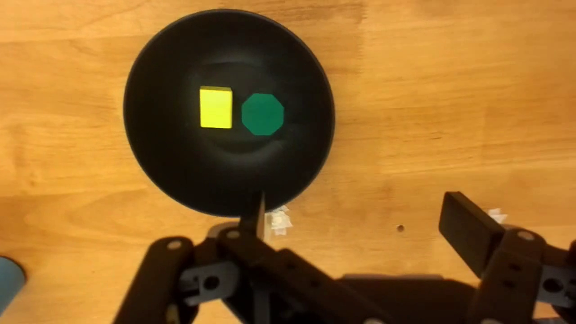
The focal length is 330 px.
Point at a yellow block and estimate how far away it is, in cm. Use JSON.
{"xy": [214, 95], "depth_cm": 31.1}
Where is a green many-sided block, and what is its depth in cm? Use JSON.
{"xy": [263, 109], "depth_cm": 32.4}
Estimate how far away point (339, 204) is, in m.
0.38
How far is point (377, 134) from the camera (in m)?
0.35
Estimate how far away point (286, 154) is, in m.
0.34
